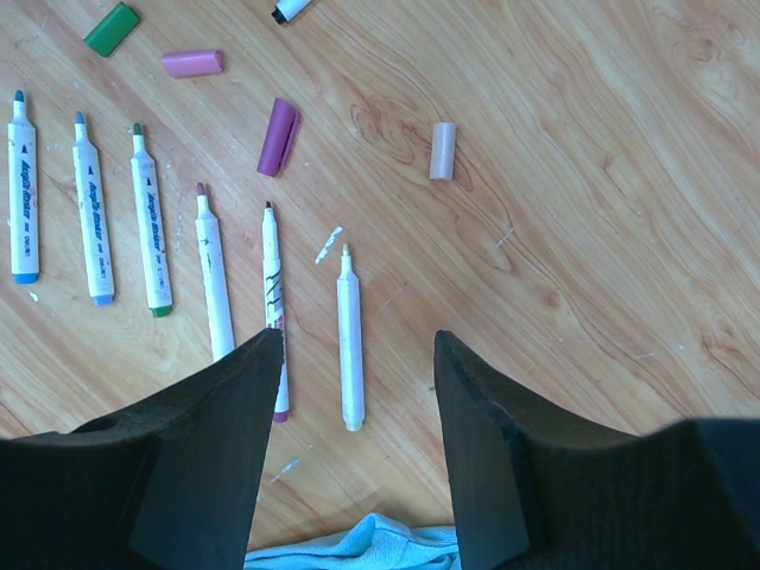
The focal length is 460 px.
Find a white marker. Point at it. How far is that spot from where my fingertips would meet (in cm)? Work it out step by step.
Where the fingertips would meet: pixel (356, 343), depth ≈ 14.9 cm
White marker: pixel (86, 153), depth ≈ 26.2 cm
Ahead = object depth - fingertip depth = 26.2 - 14.9 = 11.3 cm
Right of the fingertips ≈ -16.0 cm
Down from the fingertips ≈ -9.3 cm
Total distance = √(ahead² + right² + down²) = √(11.3² + (-16.0)² + (-9.3)²) = 21.7 cm
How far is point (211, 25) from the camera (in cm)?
25.8
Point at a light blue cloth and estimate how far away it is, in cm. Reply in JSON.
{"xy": [378, 545], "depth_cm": 26.8}
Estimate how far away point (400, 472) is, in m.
0.293
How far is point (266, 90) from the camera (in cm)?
26.2
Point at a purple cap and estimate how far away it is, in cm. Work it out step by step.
Position in the image: (283, 121)
Edges: (270, 174), (289, 103)
Size in pixels = √((289 - 270)² + (174 - 103)²) = 73 px
Actual size ≈ 4.0 cm
Distance from the camera = focal length · actual size / size in pixels = 460 · 4.0 / 73 = 25.2 cm
